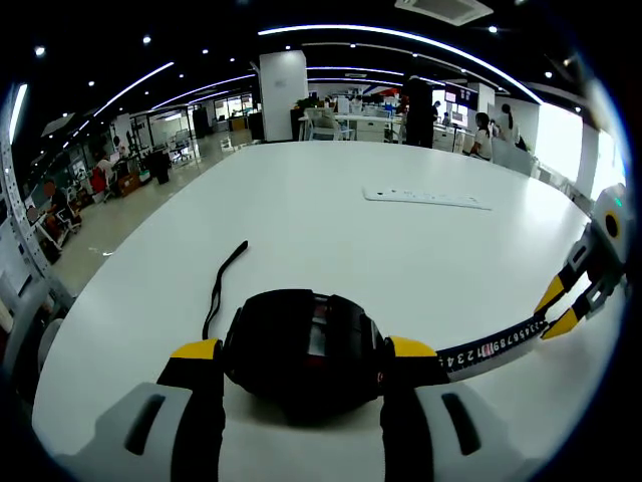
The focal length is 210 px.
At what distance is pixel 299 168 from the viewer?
0.513 meters

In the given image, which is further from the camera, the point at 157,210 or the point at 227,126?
the point at 227,126

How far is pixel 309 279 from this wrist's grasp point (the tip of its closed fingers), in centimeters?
9.9

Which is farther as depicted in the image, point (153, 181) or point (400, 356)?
point (153, 181)

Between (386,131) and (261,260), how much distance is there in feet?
11.368

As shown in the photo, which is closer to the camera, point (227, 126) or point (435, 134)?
point (435, 134)

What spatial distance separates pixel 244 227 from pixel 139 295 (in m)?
0.177

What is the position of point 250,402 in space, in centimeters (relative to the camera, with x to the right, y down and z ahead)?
(-4.4, 11.2, 11.5)

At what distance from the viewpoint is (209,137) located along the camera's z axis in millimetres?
4620

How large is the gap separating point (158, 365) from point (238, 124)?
6.120 metres

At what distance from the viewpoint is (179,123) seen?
4202mm

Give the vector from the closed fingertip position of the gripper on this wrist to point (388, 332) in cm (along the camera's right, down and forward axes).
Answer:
(6.1, 1.6, 4.2)

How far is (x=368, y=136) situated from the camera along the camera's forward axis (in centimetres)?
266.6

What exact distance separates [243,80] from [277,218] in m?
6.212

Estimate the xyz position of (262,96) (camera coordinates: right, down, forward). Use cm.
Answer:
(-121.9, -360.0, 420.7)

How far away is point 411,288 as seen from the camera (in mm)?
193

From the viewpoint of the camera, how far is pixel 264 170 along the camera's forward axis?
52.0cm

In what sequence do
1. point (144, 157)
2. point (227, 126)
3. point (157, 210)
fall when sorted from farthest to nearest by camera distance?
point (227, 126) → point (144, 157) → point (157, 210)

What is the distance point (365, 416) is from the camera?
0.105 metres

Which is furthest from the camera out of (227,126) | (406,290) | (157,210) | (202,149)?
(227,126)

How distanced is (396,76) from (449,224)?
645.1cm

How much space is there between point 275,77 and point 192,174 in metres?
3.167

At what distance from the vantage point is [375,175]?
0.459 m

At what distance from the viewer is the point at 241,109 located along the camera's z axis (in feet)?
15.589

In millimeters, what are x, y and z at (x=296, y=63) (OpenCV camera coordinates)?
(-374, -4332, 3741)

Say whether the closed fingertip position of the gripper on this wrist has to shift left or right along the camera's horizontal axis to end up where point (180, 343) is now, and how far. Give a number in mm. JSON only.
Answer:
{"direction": "left", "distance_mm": 122}

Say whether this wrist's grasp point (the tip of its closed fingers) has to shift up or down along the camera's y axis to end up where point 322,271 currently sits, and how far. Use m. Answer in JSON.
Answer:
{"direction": "up", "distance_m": 0.029}
